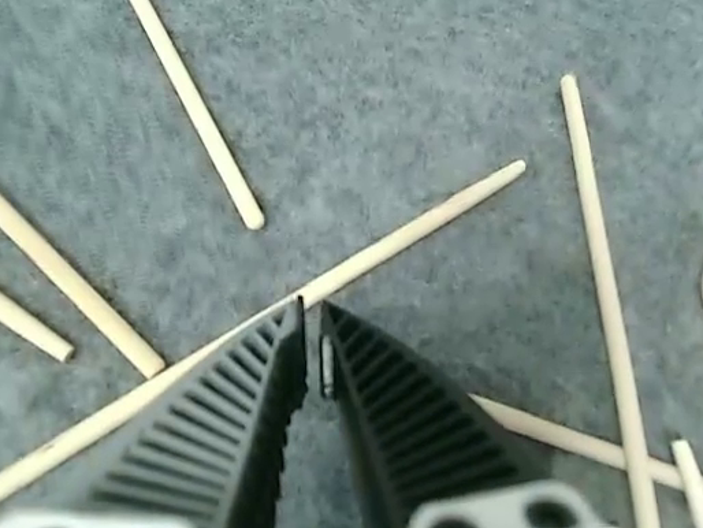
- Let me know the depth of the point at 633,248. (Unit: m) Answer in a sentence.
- The point at 633,248 lies at roughly 0.181 meters from the camera.
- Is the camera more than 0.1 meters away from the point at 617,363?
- Yep
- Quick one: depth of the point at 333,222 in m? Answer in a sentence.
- The camera is separated from the point at 333,222 by 0.174 meters.
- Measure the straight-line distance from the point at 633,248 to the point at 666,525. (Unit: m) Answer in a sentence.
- The point at 666,525 lies at a distance from the point at 633,248 of about 0.075 meters.
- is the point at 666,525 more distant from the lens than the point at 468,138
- Nope
